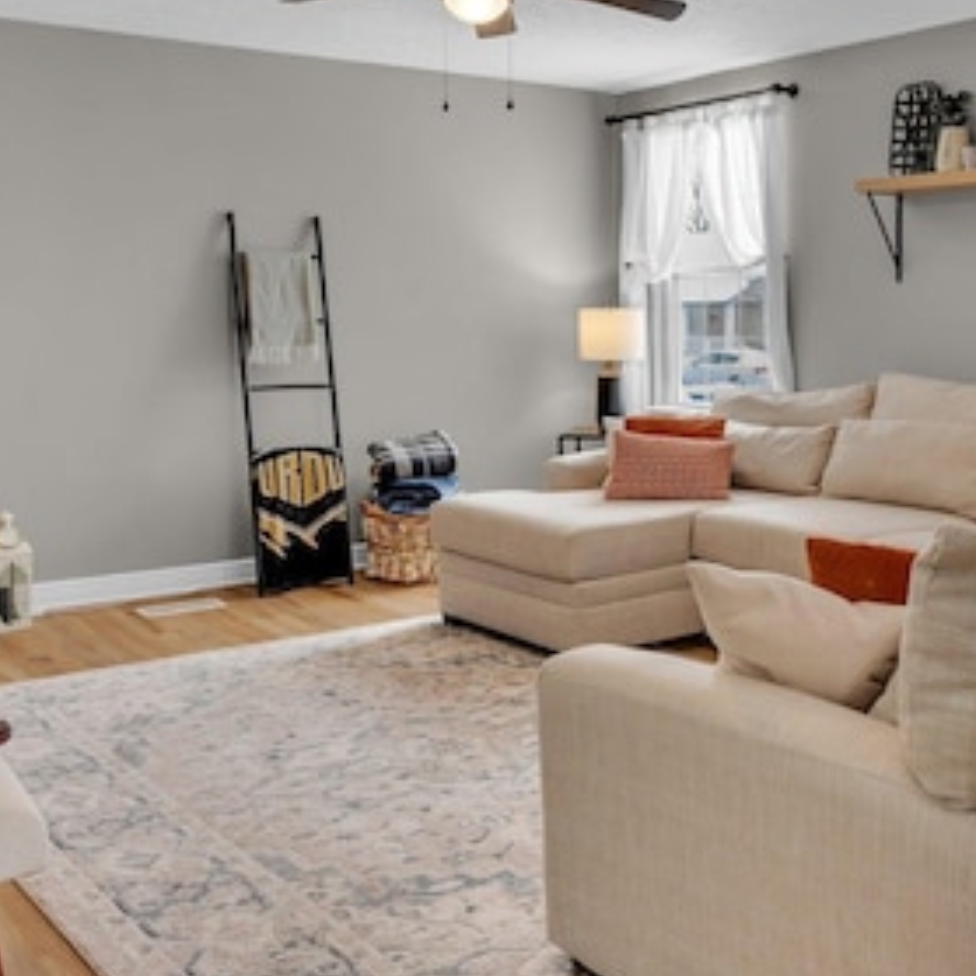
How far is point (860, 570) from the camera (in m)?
2.363
